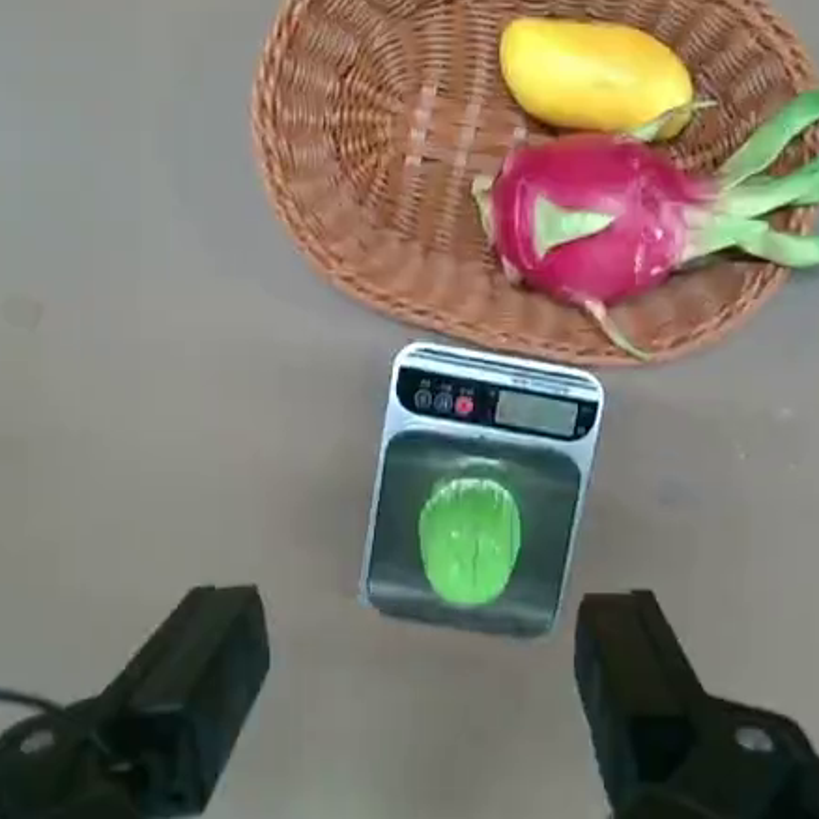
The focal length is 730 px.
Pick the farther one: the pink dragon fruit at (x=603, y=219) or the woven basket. The woven basket.
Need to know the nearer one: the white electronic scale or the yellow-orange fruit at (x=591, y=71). The yellow-orange fruit.
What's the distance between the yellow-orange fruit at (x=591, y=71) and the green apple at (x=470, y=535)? Approx. 11.1 inches.
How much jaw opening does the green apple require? Approx. 2.5 inches.
